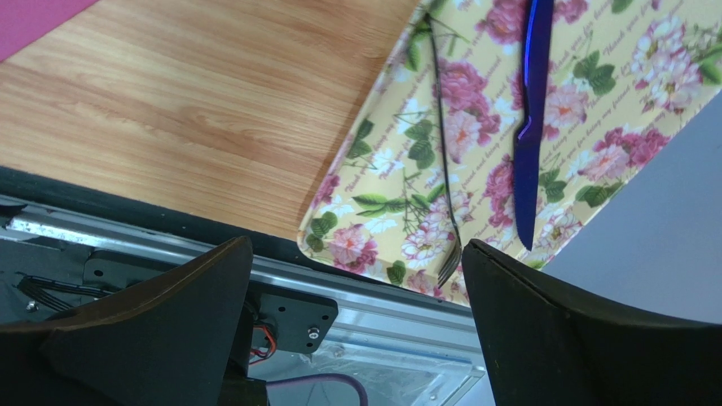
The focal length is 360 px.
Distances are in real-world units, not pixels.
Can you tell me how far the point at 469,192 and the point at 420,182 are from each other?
0.041 m

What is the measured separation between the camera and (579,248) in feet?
1.081

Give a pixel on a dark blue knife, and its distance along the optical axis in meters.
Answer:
[530, 127], 0.252 meters

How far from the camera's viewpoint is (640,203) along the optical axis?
309 mm

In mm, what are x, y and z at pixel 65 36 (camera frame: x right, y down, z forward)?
(-156, -88, 193)

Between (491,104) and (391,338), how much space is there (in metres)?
0.249

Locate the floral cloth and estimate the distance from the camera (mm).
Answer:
[475, 194], 281 mm

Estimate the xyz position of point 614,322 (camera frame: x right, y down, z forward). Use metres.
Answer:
(0.043, 0.020, 0.060)

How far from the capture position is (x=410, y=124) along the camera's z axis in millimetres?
242

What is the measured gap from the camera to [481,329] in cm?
12.6

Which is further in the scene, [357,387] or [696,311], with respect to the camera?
[357,387]

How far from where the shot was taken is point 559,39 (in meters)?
0.223

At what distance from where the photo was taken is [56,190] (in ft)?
0.795

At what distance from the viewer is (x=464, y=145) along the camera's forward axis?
25.6 cm

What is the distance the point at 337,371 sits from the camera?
1.272 ft

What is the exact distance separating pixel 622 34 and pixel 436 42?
0.121 metres

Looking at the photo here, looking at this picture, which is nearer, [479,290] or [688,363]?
[688,363]

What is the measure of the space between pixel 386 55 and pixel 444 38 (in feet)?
0.115

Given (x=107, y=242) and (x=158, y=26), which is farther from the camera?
(x=107, y=242)

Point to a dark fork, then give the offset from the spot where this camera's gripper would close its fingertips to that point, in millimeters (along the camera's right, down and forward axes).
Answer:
(447, 170), offset (66, -40, 115)
